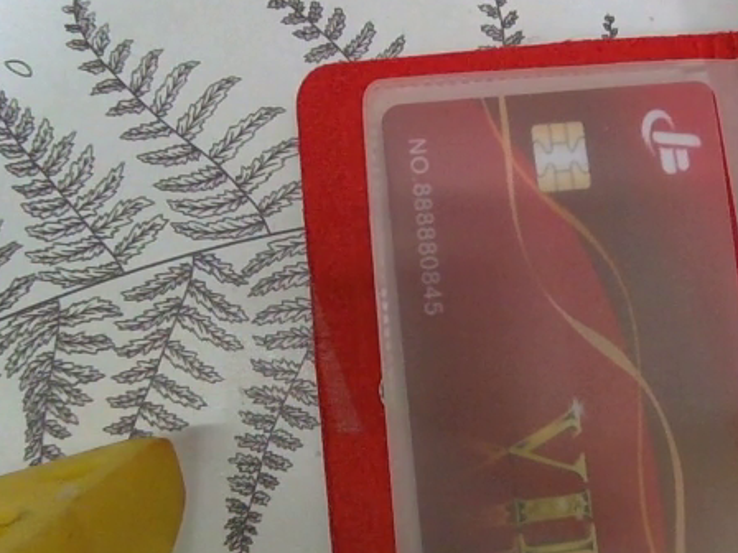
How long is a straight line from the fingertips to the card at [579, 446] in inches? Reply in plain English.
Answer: I'd put it at 0.7 inches.
